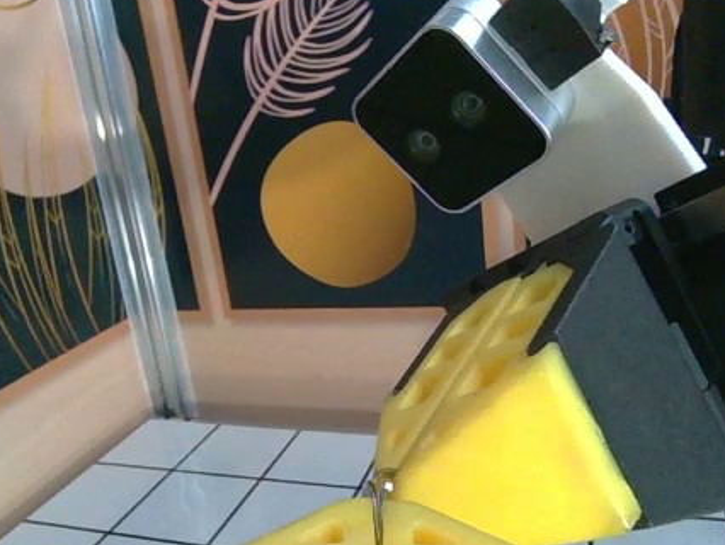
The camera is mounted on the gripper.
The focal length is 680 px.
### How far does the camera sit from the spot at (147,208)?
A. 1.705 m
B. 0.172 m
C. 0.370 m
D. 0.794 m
D. 0.794 m

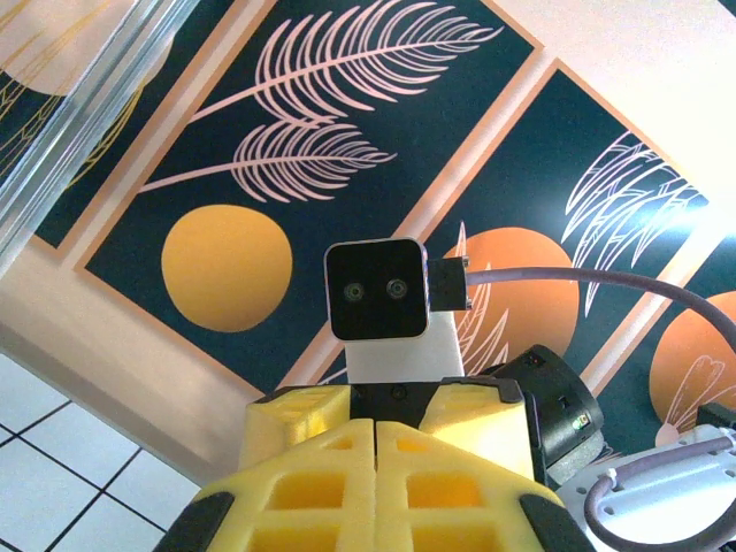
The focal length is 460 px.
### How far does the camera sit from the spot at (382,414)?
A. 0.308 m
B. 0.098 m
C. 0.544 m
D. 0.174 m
D. 0.174 m

